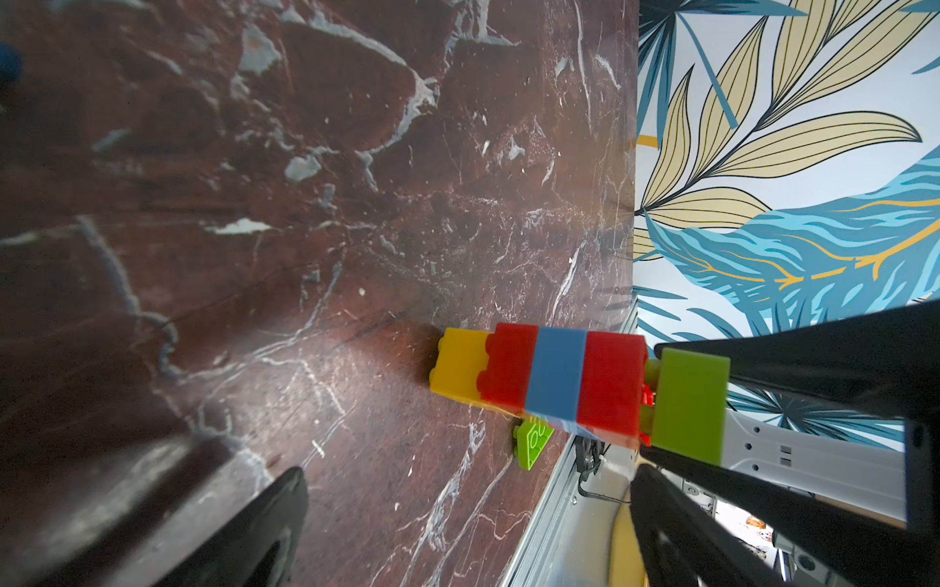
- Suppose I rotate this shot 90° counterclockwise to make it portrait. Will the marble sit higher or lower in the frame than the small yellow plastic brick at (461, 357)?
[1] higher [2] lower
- 2
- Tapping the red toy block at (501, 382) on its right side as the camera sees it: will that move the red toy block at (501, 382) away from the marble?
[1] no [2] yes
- 1
